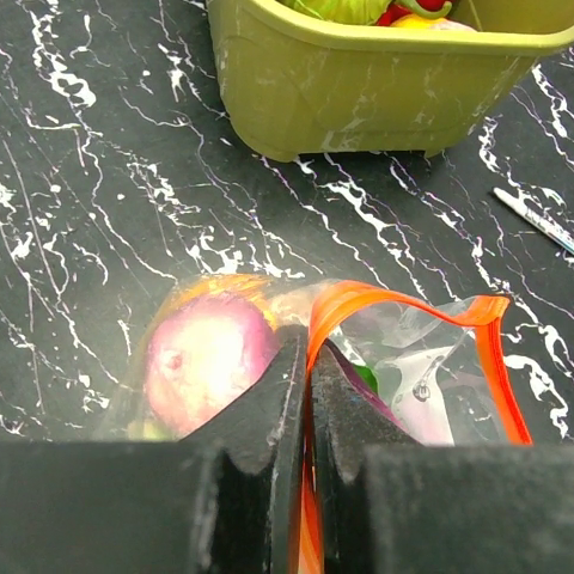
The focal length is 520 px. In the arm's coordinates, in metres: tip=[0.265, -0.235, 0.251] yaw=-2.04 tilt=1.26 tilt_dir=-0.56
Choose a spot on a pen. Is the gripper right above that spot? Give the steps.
Pen: at (554, 232)
Going straight down, the gripper lands at: (226, 438)
Gap right in the picture ≈ 0.297 m
Gap up in the picture ≈ 0.197 m
Picture right, in the arm's axes = (cos(yaw), sin(yaw)) = (cos(-2.04), sin(-2.04)) = (-0.452, -0.892)
Picture up, in the arm's axes = (-sin(yaw), cos(yaw)) = (0.892, -0.452)
Move = gap right * picture right + gap up * picture up = 0.297 * (-0.452, -0.892) + 0.197 * (0.892, -0.452) = (0.041, -0.354) m
Target = tip + move = (0.265, -0.235) + (0.041, -0.354) = (0.306, -0.589) m
Distance to move = sqrt(0.041^2 + (-0.354)^2) = 0.356 m
Lined up (within 0.02 m)? 0.356 >= 0.02, so no
